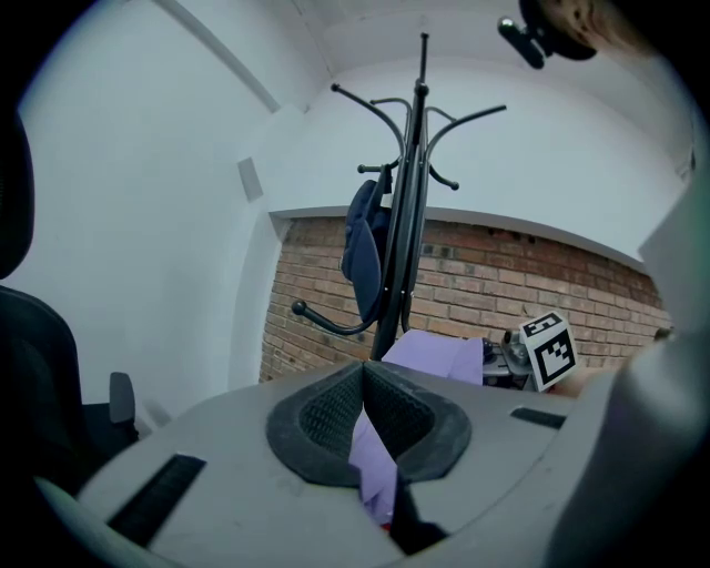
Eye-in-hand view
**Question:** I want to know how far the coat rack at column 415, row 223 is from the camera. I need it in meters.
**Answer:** 0.243

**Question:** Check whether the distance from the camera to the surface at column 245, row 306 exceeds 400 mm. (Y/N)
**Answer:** Y.

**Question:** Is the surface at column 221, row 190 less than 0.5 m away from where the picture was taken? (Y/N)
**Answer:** N.

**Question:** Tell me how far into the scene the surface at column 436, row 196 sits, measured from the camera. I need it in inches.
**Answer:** 19.9

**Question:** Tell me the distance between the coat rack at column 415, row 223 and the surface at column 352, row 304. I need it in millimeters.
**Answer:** 514

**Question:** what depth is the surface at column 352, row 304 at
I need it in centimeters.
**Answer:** 71.0

